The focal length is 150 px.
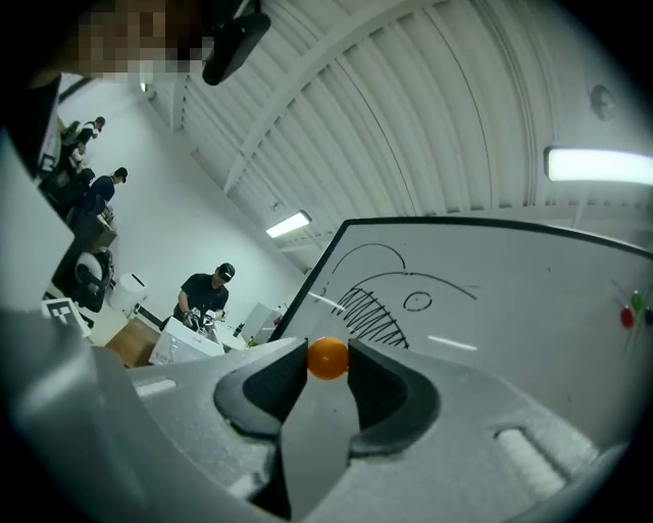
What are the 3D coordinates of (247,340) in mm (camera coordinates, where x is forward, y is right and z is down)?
(2337, -1383, 1338)

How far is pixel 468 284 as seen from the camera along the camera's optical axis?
160 mm

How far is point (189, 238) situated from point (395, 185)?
330.6cm

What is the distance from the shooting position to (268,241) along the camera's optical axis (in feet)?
10.83

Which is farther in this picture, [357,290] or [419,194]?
[419,194]

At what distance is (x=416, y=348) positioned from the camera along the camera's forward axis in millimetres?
148

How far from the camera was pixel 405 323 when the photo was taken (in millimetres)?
173

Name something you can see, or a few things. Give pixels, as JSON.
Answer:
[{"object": "whiteboard", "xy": [490, 306]}, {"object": "small orange round magnet", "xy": [329, 360]}]

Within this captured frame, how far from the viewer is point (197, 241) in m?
2.33

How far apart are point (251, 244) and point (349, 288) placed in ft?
10.69

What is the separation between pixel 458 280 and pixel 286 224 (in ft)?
6.86

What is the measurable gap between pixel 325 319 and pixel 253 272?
3.21 m

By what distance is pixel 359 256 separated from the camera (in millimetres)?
283

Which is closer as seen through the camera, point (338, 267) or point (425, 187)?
point (338, 267)

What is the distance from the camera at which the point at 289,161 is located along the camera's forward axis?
169.9cm

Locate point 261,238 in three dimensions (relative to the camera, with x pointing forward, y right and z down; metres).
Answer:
(3.191, -1.430, -0.542)

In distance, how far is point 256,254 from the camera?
10.185 ft

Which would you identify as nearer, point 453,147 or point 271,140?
point 453,147
